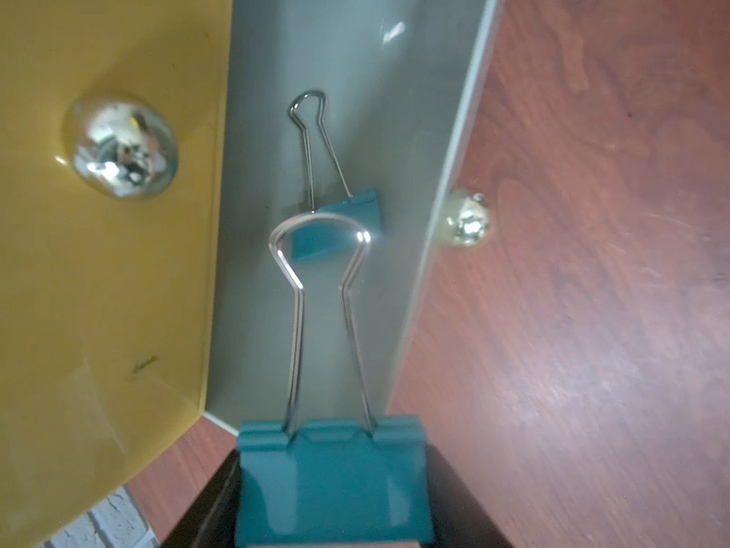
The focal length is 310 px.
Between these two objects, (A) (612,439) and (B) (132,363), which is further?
(A) (612,439)

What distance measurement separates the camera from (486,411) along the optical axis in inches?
7.96

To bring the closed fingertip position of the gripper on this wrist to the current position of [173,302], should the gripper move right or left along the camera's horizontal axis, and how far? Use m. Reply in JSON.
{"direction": "left", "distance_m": 0.060}

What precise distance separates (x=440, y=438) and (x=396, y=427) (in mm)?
160

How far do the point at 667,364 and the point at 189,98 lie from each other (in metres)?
0.235

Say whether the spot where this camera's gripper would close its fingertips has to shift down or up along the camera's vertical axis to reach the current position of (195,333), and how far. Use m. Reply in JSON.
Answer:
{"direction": "up", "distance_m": 0.030}

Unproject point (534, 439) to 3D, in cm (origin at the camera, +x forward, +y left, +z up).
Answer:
(19.6, -10.2, -9.4)

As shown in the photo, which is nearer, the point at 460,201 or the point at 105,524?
the point at 460,201

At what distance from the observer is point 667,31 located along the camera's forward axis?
14.5cm

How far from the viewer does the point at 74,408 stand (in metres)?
0.083

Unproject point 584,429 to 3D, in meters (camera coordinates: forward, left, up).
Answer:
(0.186, -0.124, -0.083)

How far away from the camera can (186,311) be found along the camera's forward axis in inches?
4.34

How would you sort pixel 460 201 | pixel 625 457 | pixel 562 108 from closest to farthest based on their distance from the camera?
pixel 460 201
pixel 562 108
pixel 625 457

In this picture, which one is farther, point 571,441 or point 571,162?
point 571,441

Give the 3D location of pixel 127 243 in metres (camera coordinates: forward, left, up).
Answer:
(0.083, 0.069, 0.008)

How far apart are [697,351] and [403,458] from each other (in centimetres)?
17.4

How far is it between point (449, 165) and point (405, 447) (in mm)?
78

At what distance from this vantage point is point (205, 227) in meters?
0.107

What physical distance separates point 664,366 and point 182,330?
8.98 inches

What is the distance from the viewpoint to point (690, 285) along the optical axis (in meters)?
0.159

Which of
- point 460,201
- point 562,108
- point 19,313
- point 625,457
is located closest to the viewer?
point 19,313

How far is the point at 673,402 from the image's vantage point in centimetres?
17.0

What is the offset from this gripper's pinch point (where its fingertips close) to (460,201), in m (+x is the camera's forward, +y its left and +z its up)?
(0.033, -0.046, 0.079)

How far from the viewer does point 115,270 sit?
8.2 centimetres

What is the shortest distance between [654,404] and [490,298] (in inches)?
3.64

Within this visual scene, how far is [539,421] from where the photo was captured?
193 millimetres

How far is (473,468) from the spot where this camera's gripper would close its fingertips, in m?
0.160
